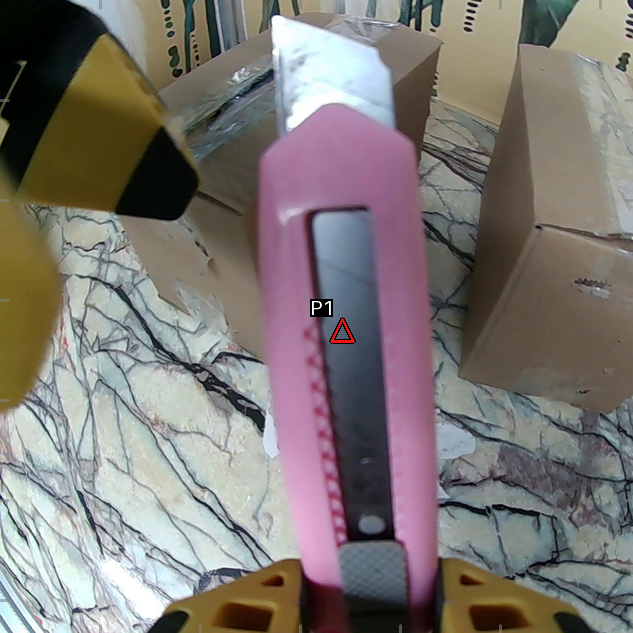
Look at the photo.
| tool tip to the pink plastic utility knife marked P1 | 56 millimetres |
